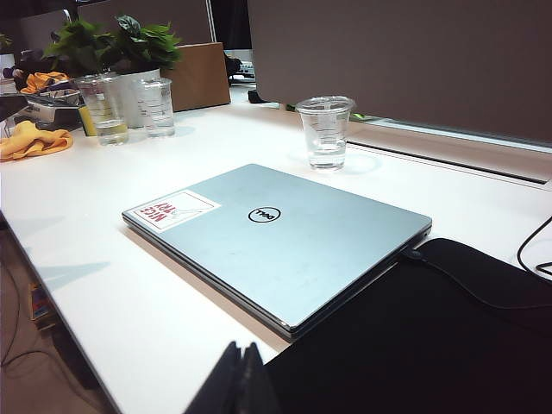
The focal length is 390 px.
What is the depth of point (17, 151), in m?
0.829
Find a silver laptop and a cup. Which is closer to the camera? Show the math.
Silver laptop: at (290, 245), depth ~ 41.3 cm
Cup: at (324, 114), depth ~ 59.6 cm
Comparison: 41.3 < 59.6
Answer: silver laptop
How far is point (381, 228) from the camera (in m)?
0.427
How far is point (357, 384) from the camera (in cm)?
27.1
